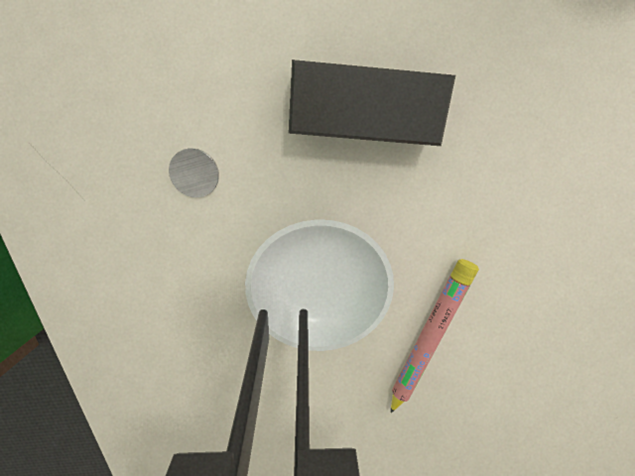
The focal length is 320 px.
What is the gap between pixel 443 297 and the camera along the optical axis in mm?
186

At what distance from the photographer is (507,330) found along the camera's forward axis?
204 mm

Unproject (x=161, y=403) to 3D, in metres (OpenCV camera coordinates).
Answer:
(-0.106, 0.112, 0.219)

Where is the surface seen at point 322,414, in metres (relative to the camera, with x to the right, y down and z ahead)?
(0.004, 0.122, 0.225)

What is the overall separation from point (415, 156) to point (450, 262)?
65 mm

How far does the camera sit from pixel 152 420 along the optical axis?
0.737ft

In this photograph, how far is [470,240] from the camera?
18.2cm

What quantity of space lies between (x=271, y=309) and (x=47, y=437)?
1.99m

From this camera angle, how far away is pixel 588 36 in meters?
0.15

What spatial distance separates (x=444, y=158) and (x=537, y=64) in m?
0.06

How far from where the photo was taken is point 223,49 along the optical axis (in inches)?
5.78

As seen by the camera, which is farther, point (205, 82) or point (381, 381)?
point (381, 381)

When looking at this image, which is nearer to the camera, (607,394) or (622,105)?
(622,105)

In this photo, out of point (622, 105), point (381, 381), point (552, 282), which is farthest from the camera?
point (381, 381)

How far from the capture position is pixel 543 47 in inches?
5.86

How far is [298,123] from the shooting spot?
0.449ft
